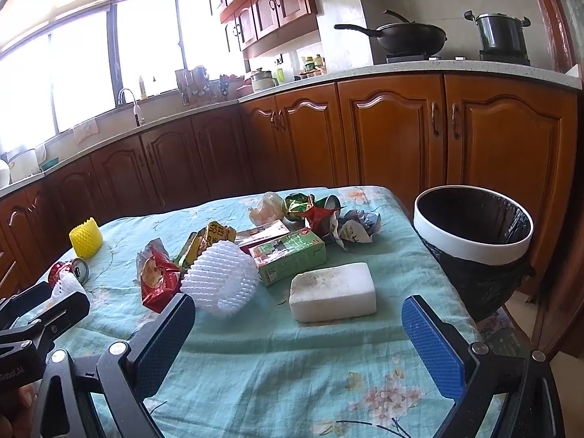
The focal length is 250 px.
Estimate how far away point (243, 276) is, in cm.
23.6
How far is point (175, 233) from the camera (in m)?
0.48
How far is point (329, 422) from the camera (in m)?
0.13
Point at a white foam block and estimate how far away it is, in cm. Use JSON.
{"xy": [342, 292], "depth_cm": 20.7}
